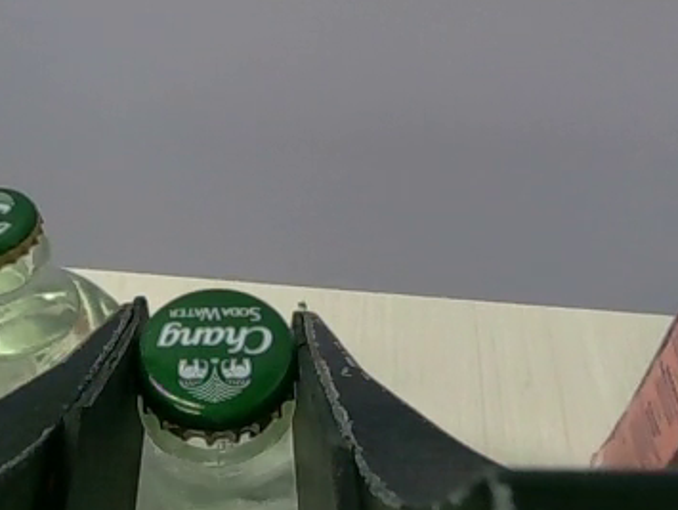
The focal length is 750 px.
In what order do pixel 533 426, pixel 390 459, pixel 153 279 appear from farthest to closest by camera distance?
1. pixel 153 279
2. pixel 533 426
3. pixel 390 459

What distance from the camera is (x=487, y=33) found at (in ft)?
1.350

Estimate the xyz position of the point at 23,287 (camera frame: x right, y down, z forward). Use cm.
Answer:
(-8.3, 0.9, 18.9)

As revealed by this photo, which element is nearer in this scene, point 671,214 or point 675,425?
point 675,425

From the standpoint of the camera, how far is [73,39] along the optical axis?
1.405ft

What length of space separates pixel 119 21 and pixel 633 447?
338 mm

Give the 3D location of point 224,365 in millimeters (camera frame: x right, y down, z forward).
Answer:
(-17, 16, 108)

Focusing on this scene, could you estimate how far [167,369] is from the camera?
0.105 meters

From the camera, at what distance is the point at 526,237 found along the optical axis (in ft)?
1.664

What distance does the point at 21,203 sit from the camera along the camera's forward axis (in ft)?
0.613

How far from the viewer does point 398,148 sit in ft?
1.529

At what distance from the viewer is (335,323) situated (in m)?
0.386

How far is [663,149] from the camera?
1.493 ft

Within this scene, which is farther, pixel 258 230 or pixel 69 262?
pixel 69 262

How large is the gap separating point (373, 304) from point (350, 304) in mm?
12

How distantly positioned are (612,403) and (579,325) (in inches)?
1.89

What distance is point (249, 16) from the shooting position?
1.350 feet

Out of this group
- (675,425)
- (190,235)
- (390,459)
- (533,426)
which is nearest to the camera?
(390,459)

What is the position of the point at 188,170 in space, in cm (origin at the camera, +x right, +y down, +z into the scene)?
(-10.1, -5.6, 48.9)

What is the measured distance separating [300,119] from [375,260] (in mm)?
125

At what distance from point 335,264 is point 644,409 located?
29.1 cm

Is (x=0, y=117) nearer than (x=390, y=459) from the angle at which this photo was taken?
No

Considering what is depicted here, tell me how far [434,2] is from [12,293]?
291 millimetres
